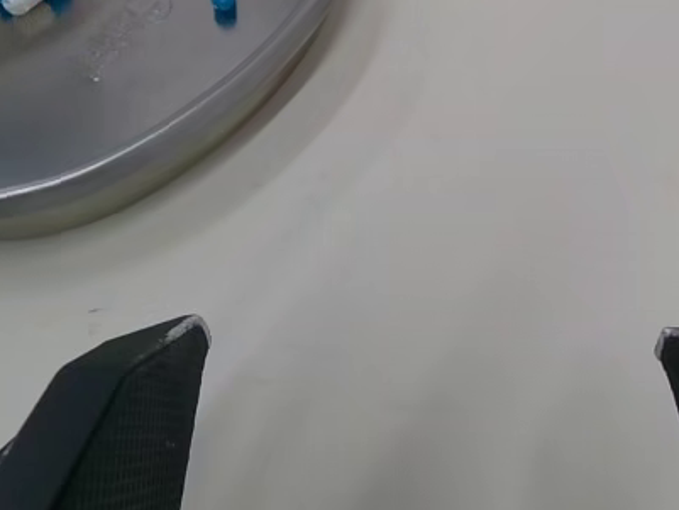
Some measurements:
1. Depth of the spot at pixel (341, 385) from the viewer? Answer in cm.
About 15 cm from the camera.
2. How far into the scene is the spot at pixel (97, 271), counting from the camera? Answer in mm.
165 mm, roughly.
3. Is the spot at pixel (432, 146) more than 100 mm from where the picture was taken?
Yes
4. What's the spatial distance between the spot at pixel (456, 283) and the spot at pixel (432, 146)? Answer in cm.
approx 4 cm
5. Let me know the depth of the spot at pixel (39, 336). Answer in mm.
Estimated at 156 mm.
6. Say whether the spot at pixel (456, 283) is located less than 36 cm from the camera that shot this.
Yes
